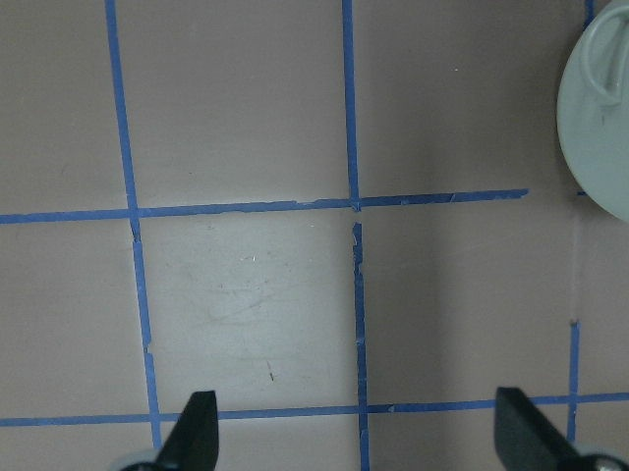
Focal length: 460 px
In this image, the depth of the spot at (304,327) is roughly 20.3 in.
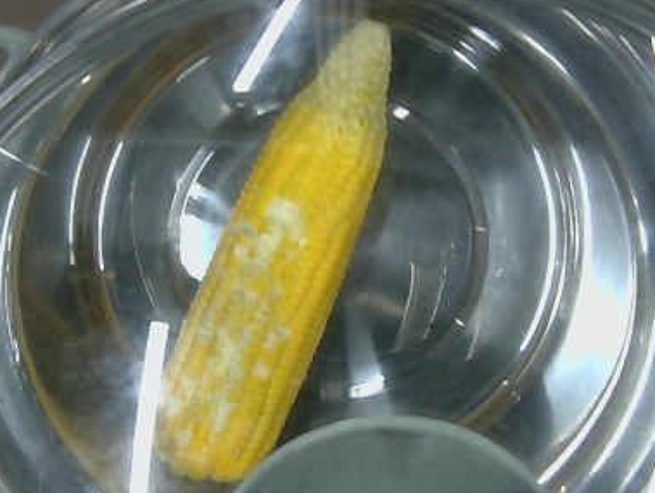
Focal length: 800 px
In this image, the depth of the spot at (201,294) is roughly 11.3 in.
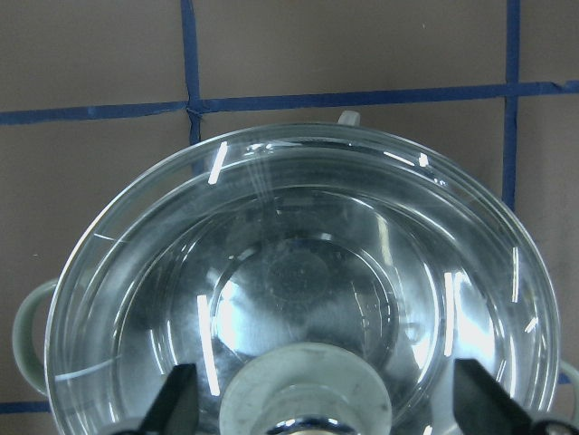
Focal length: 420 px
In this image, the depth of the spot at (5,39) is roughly 12.1 in.
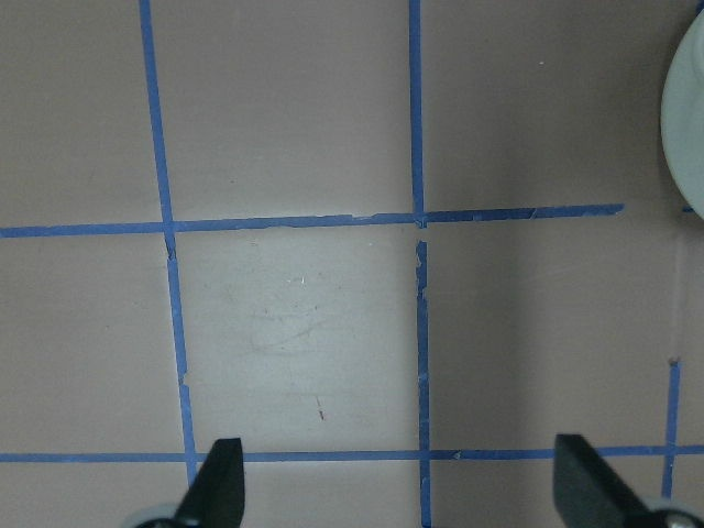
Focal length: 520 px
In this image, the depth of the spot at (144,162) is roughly 18.7 in.
